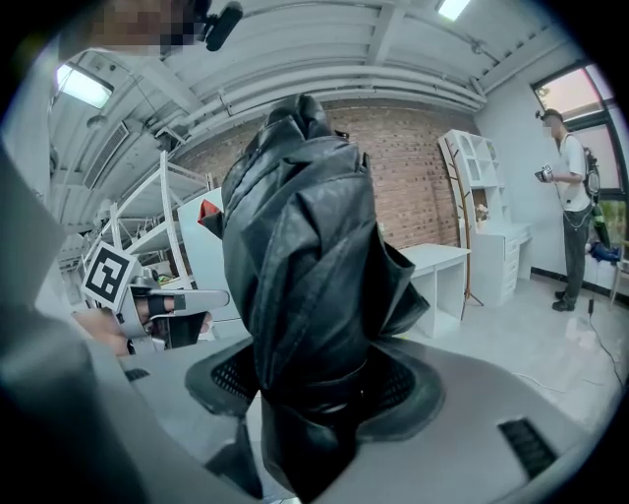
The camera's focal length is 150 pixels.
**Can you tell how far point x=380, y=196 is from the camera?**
around 135.8 cm

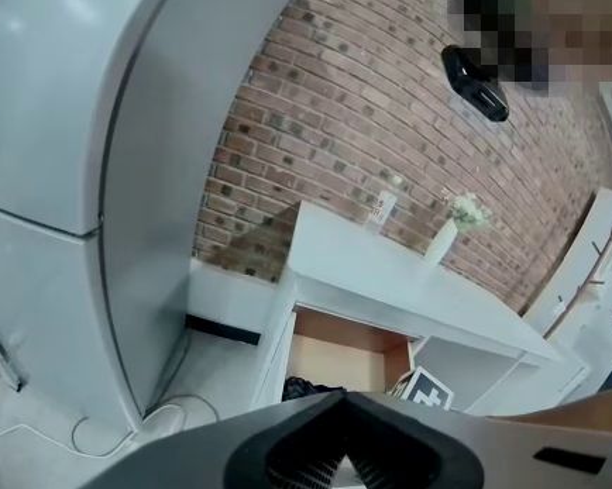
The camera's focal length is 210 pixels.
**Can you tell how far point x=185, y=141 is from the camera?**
around 48.0 cm

